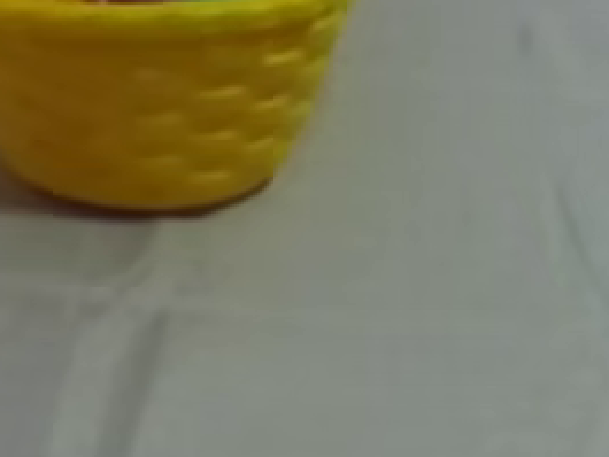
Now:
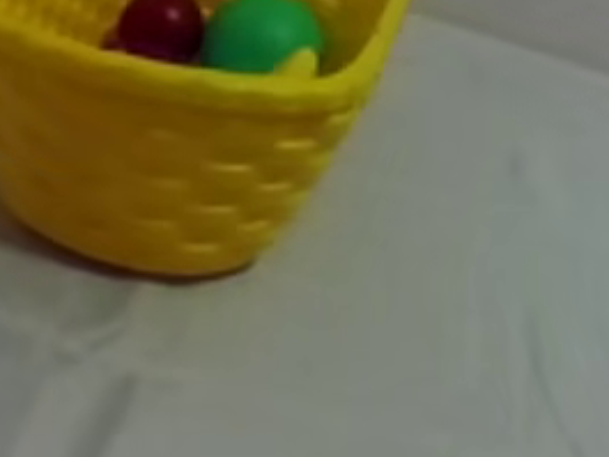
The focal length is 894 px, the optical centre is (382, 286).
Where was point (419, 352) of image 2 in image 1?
[450, 242]
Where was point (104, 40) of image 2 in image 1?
out of view
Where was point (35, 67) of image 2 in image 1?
[8, 32]
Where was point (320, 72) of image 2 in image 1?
out of view
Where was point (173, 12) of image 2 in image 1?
out of view
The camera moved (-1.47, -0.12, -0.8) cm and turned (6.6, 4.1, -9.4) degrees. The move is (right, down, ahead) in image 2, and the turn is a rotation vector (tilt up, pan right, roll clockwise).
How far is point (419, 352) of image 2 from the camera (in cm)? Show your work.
In image 1: (450, 242)
Lens distortion: small
Without the rotation = (450, 242) rotated by (-6.6, -4.1, 9.4) degrees = (384, 351)
Parallax in x = 384 - 419 = -35 px
Pixels from centre = 384 - 382 = 2 px
Depth = (focal length × move right - pixels from centre × move ahead) / parallax = (894 × (-1.47) - 2 × (-0.8)) / (-35) = (-1314.18 - (-1.6)) / (-35) = -1312.58 / (-35) = 37.5 cm
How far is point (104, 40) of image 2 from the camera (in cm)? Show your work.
In image 1: out of view, so can't triangulate
Depth by eye ≈ 47.3 cm
